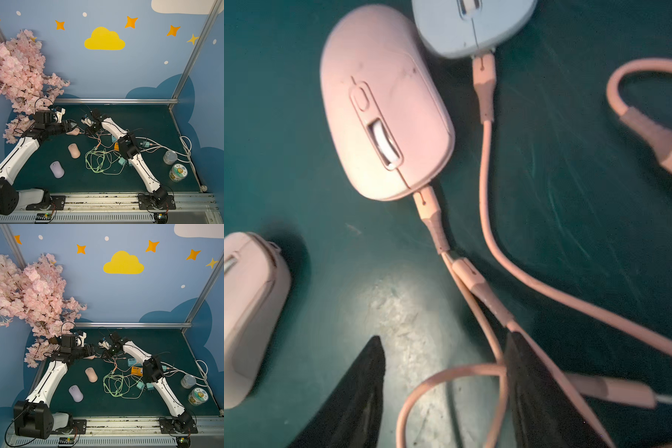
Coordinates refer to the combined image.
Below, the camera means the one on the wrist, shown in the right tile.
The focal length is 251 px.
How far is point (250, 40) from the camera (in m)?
0.23
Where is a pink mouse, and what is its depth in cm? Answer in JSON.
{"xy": [386, 105], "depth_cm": 11.3}
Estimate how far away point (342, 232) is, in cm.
15.4
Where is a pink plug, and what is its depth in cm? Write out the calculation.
Location: (484, 81)
Edges: (482, 55), (489, 121)
Size in the image = √((489 − 482)² + (121 − 55)²) = 66 px
Physical size ≈ 3.1 cm
Distance from the camera = focal length × physical size ÷ size in the image = 251 × 3.1 ÷ 66 = 11.8 cm
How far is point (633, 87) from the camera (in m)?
0.10
